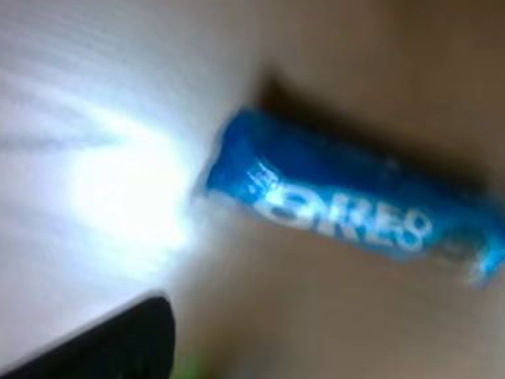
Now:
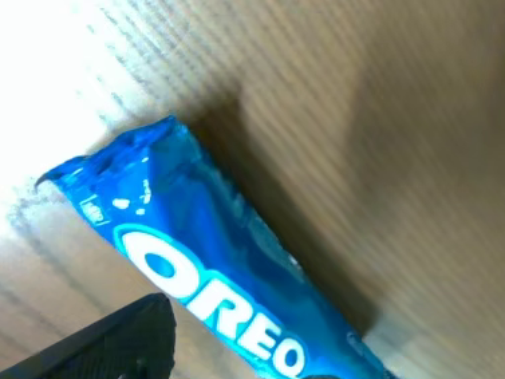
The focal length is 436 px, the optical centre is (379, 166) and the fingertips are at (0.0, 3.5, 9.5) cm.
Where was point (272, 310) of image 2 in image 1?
[387, 195]
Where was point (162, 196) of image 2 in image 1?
[271, 157]
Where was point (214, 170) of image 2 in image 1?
[293, 125]
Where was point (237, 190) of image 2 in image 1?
[316, 130]
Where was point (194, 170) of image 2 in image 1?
[280, 132]
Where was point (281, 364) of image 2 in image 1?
[415, 230]
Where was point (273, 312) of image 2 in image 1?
[389, 196]
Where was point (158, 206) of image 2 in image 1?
[269, 166]
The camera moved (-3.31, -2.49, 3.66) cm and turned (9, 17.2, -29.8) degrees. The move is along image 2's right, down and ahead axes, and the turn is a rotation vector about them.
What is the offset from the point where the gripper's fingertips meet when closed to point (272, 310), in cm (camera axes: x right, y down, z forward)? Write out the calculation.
Same point in image 1: (387, 195)
Lens distortion: small
Without the rotation = (387, 195) rotated by (-9, -17.2, 29.8) degrees = (222, 230)
Disparity in y = 230 - 310 = -80 px
Pixels from centre = 230 - 166 = 64 px
Depth = (focal length * move down - pixels from centre * move ahead) / disparity = (436 * (-2.49) - 64 * 3.66) / (-80) = (-1085.64 - 234.24) / (-80) = -1319.88 / (-80) = 16.5 cm
Right of the camera = (x - centre x) * depth / focal length = (272 - 379) * 16.5 / 436 = -4.0 cm
Down from the camera = (y - centre y) * depth / focal length = (310 - 166) * 16.5 / 436 = 5.4 cm
Offset = (right, down, depth) - fingertips = (-4.0, 5.4, 16.5) - (0.0, 3.5, 9.5) = (-4.0, 1.9, 7.0) cm
Between the fingers? no
